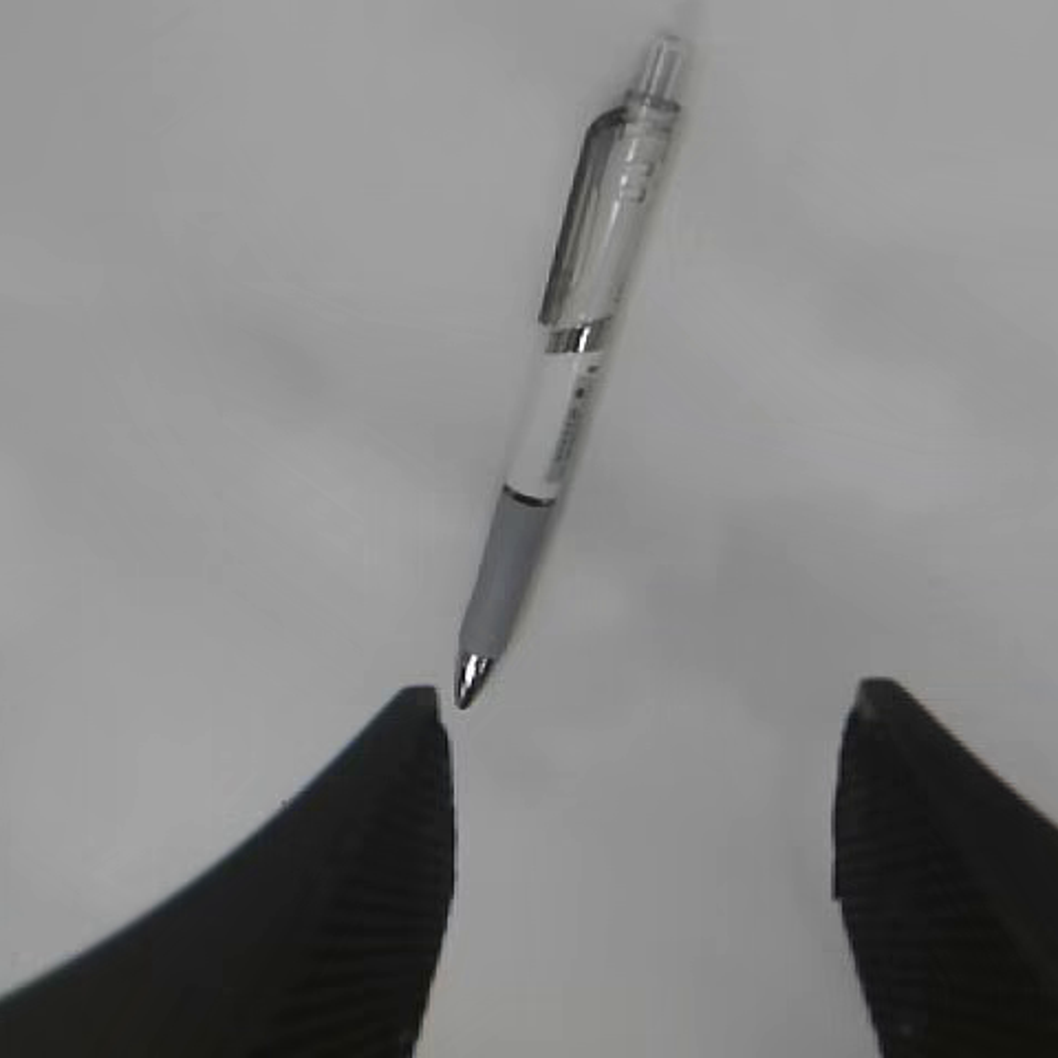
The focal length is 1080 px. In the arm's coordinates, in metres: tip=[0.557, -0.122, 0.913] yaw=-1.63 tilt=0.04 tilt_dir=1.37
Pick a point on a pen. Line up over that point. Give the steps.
Pen: pixel (629, 142)
Where the gripper would land: (652, 373)
Error right in the image ≈ -0.006 m
Error up in the image ≈ 0.048 m
Image right, in the arm's axes = (cos(yaw), sin(yaw)) = (cos(-1.63), sin(-1.63)) = (-0.059, -0.998)
Image up, in the arm's axes = (-sin(yaw), cos(yaw)) = (0.998, -0.059)
Move = error right * image right + error up * image up = -0.006 * (-0.059, -0.998) + 0.048 * (0.998, -0.059) = (0.048, 0.003) m
Goal = tip + move = (0.557, -0.122) + (0.048, 0.003) = (0.605, -0.119) m
Distance to move = sqrt(0.048^2 + 0.003^2) = 0.048 m
Lined up already (within 0.02 m)? 0.048 >= 0.02, so no
